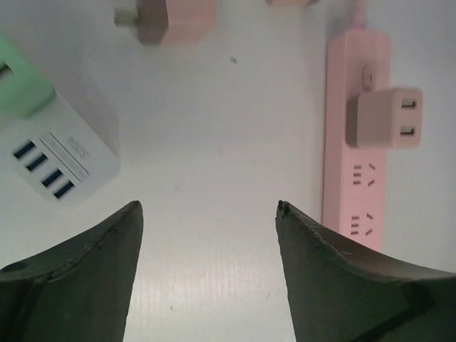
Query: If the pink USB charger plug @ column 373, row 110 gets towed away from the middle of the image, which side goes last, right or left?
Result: Left.
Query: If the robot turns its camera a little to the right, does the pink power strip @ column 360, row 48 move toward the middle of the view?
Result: Yes.
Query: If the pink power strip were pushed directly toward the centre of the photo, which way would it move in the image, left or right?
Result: Left.
